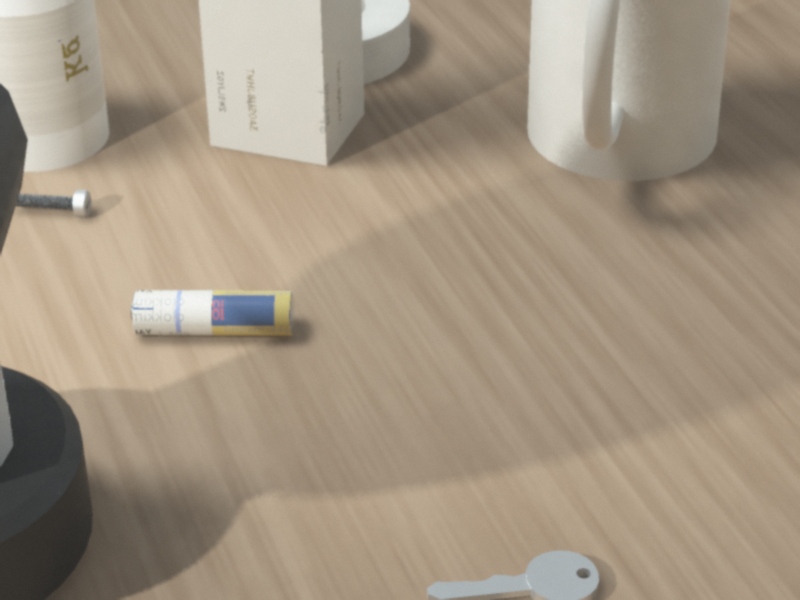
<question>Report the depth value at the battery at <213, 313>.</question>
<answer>0.590 metres</answer>
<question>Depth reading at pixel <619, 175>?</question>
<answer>0.671 metres</answer>
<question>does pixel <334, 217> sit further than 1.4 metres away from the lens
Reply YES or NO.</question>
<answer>NO</answer>
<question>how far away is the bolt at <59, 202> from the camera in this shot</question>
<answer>0.654 metres</answer>
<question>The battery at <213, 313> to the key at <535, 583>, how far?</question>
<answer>0.148 metres</answer>
